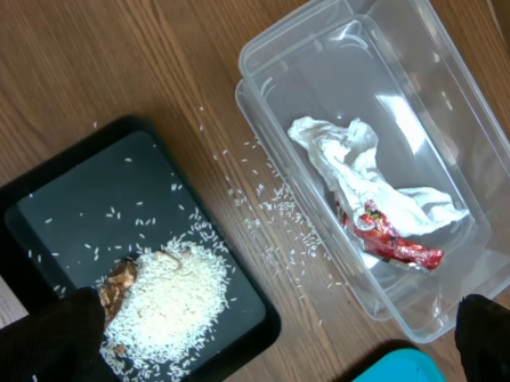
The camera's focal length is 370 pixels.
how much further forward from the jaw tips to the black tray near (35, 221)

0.240 m

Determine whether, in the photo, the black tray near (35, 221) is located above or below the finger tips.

above

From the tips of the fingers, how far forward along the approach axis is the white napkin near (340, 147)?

0.269 m

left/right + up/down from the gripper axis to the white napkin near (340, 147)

right 0.057 m / down 0.061 m

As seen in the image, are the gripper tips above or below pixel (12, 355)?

above

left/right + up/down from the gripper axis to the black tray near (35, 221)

left 0.247 m / down 0.129 m

